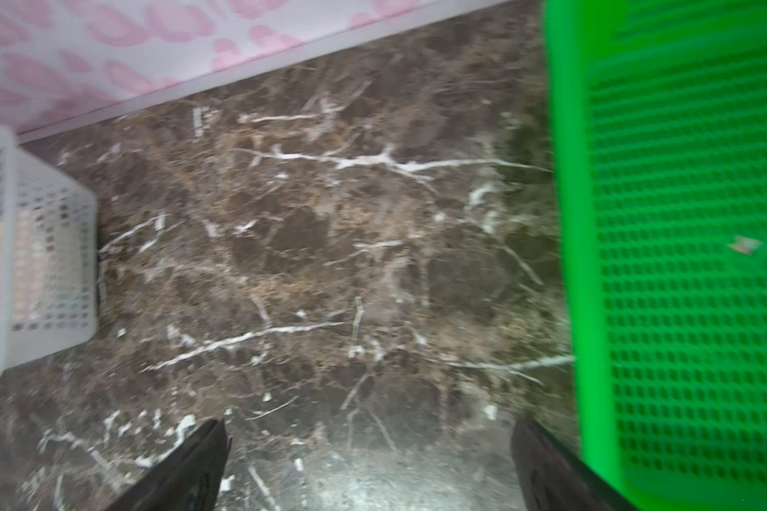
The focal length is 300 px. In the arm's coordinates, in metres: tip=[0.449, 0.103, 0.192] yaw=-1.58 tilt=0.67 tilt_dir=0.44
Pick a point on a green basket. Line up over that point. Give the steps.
Green basket: at (672, 76)
Where the gripper would land: (430, 351)
Gap right in the image ≈ 0.185 m
Gap up in the image ≈ 0.197 m
Image right, in the arm's axes = (cos(yaw), sin(yaw)) = (cos(-1.58), sin(-1.58)) = (-0.009, -1.000)
Image up, in the arm's axes = (-sin(yaw), cos(yaw)) = (1.000, -0.009)
Move = gap right × image right + gap up × image up = 0.185 × (-0.009, -1.000) + 0.197 × (1.000, -0.009) = (0.195, -0.187) m
New position = tip + move = (0.449, 0.103) + (0.195, -0.187) = (0.644, -0.084) m
Length of the move = √(0.195² + (-0.187)²) = 0.270 m
Lined up before moving (within 0.02 m)? 0.270 ≥ 0.02, so no
